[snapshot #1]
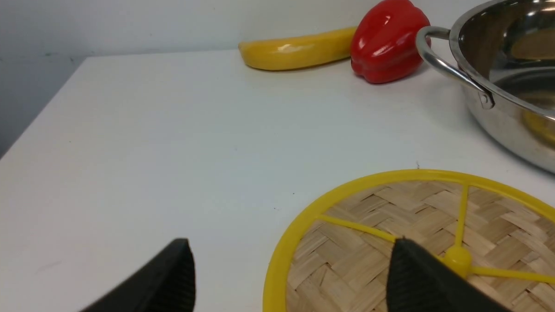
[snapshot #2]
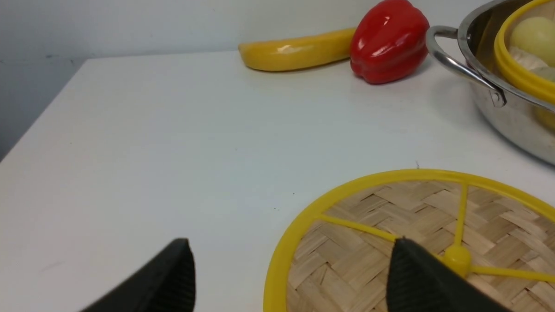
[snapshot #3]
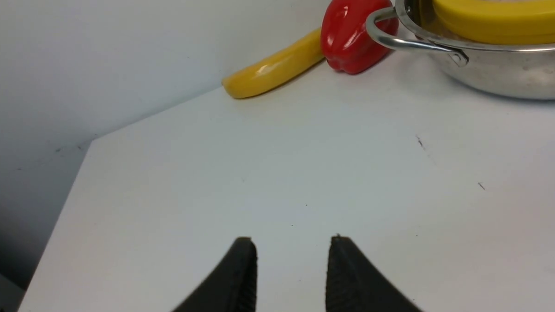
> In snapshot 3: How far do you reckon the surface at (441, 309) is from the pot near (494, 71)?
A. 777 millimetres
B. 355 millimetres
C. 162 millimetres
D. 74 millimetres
C.
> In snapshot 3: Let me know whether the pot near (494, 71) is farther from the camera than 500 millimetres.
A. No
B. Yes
A.
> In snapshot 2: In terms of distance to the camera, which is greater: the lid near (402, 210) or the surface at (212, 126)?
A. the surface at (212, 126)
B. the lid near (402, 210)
A.
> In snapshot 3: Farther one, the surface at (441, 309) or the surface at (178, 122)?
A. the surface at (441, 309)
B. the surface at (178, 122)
B.
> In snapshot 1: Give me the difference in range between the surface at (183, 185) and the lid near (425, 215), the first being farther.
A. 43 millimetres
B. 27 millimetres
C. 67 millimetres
C.
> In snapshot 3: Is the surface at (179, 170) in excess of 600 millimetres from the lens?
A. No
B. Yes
A.
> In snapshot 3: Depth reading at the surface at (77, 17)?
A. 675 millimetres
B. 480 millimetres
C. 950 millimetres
B.
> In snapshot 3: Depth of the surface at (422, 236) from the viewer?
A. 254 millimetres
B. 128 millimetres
A.
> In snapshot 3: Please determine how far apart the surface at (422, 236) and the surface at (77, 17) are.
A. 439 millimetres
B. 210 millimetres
A.
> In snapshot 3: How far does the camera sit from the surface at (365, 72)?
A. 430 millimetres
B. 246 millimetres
A.
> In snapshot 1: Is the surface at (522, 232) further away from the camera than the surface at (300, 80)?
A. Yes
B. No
B.
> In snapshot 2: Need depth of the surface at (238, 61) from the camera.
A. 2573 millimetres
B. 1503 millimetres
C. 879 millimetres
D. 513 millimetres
D.
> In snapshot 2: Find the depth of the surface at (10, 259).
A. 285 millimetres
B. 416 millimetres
A.
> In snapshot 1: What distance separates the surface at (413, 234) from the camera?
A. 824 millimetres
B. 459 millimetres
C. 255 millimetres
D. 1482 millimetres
C.
